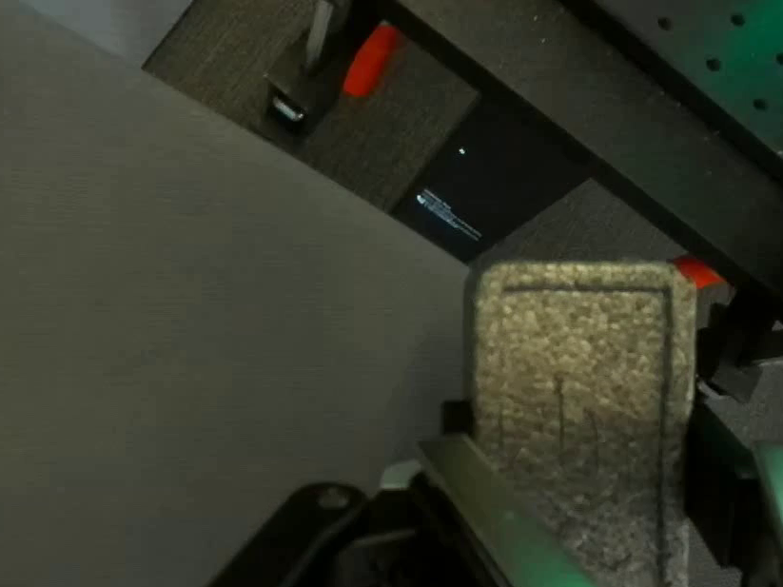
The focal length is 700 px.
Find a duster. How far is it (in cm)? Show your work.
Position in the image: (582, 381)
Edges: (473, 425), (686, 430)
Apparent span = √((686 - 473)² + (430 - 425)²) = 213 px
Real span ≈ 4.8 cm
Distance = focal length · real span / apparent span = 700 · 4.8 / 213 = 15.8 cm
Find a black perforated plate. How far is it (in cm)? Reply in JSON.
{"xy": [740, 124], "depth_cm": 28.0}
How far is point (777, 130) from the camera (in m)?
0.28
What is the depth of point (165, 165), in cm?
21.7
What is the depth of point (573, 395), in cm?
15.7
